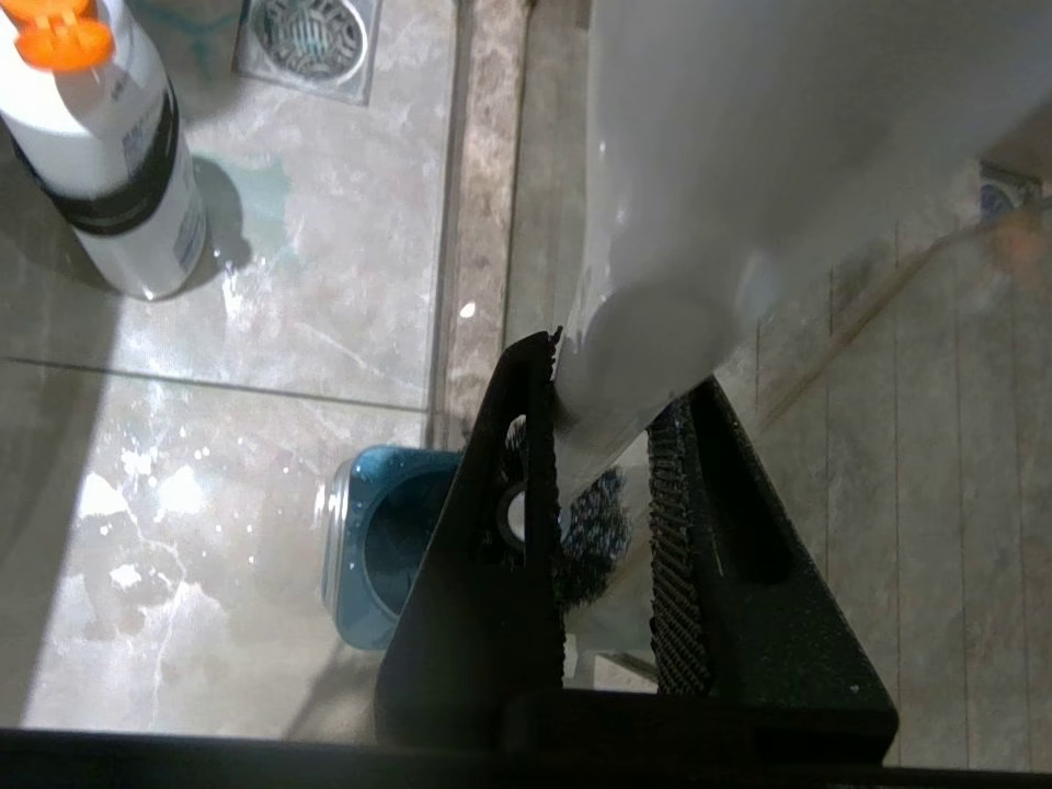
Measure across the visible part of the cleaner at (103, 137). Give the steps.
Actual size: about 7.3 cm
Endpoints: (32, 175), (176, 100)
Apparent size = sqrt((176 - 32)^2 + (175 - 100)^2) = 162 px
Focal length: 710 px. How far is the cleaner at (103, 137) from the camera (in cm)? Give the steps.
Distance = focal length * actual size / apparent size = 710 * 7.3 / 162 = 32.0 cm
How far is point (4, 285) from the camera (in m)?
0.465
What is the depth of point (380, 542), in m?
0.351
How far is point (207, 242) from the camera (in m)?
0.512
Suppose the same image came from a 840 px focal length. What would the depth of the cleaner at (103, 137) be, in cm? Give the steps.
Distance = focal length * actual size / apparent size = 840 * 7.3 / 162 = 37.9 cm
